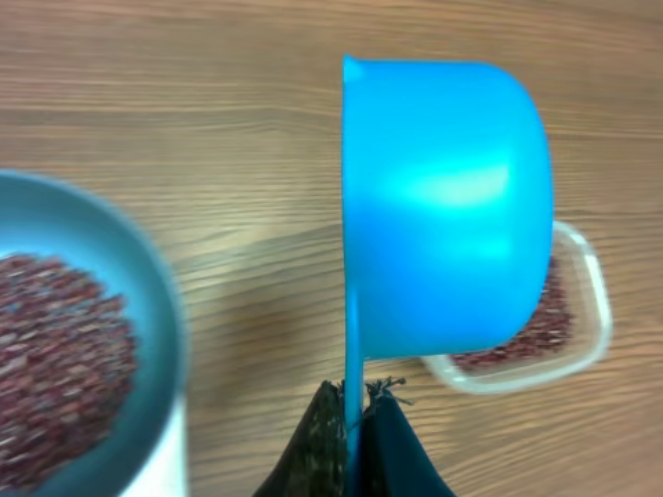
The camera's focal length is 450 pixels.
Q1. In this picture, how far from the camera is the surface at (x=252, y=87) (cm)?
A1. 36.7 cm.

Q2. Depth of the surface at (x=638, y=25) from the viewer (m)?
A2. 0.536 m.

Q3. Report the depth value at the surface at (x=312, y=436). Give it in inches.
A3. 2.7 in.

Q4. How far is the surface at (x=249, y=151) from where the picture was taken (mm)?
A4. 354 mm.

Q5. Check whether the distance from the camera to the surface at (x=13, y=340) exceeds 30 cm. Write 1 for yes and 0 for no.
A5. 0

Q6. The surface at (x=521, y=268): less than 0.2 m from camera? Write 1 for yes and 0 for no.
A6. 1

